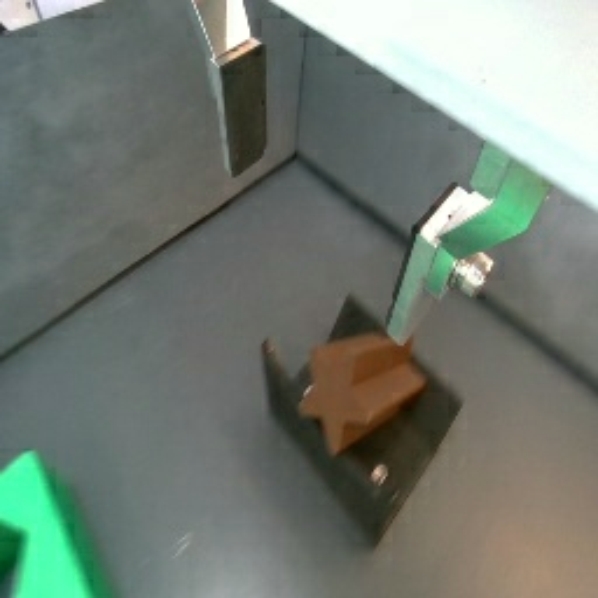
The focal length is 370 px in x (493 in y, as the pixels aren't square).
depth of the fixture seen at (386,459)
Looks like 294 mm.
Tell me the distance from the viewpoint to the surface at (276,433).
It's roughly 315 mm from the lens.
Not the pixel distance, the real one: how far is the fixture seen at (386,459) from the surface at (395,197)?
The distance is about 239 mm.
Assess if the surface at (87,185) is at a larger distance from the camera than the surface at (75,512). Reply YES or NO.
YES
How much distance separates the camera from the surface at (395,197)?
Estimated at 434 mm.
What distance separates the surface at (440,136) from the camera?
Estimated at 411 mm.
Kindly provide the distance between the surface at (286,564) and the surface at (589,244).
They're about 339 mm apart.
